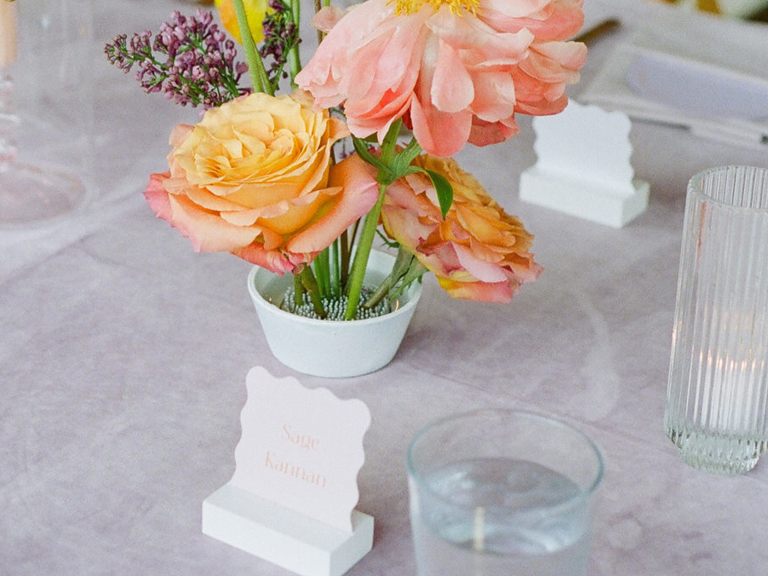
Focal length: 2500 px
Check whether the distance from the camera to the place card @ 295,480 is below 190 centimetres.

yes

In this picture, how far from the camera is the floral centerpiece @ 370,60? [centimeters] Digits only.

108.8

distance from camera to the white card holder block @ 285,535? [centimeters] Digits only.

115.1

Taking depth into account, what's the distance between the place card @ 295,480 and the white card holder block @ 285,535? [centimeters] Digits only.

2.7

